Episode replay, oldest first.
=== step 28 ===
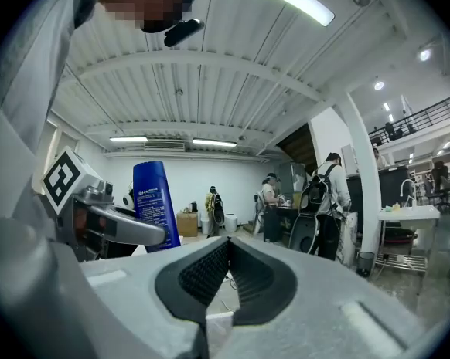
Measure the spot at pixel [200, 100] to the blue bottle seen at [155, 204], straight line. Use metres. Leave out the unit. 2.45
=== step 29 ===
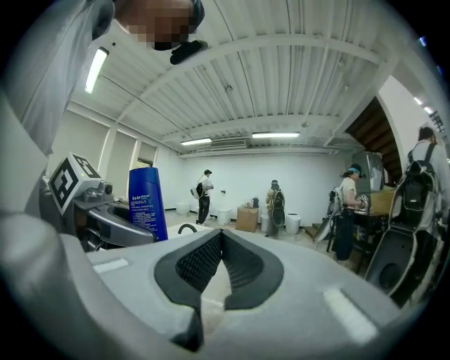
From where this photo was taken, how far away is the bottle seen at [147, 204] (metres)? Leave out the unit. 0.13
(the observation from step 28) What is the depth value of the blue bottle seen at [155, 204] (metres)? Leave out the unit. 0.15
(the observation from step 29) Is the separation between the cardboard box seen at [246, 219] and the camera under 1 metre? Nope
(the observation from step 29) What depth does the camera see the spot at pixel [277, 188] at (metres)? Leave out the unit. 2.60
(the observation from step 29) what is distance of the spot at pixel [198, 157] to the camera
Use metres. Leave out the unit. 4.69
